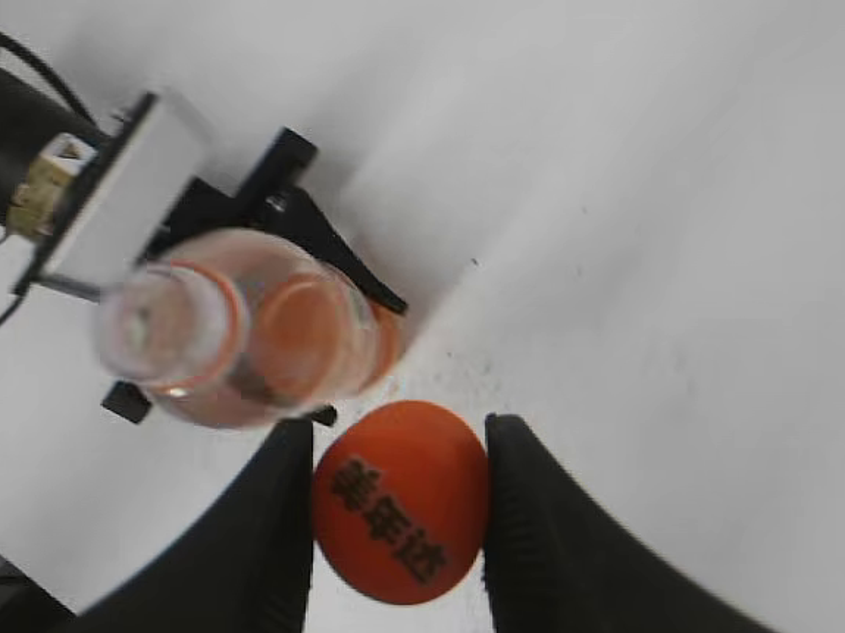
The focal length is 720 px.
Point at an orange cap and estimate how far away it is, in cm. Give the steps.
Position in the image: (400, 500)
Endpoints: (401, 403), (401, 604)
Apparent size = 604 - 403 = 201 px
Real size: about 3.1 cm
Depth = focal length * real size / apparent size = 720 * 3.1 / 201 = 11.1 cm
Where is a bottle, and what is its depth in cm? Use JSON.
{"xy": [237, 331], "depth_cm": 16.3}
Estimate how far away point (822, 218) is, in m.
0.361
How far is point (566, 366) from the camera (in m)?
0.373
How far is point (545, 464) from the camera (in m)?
0.099
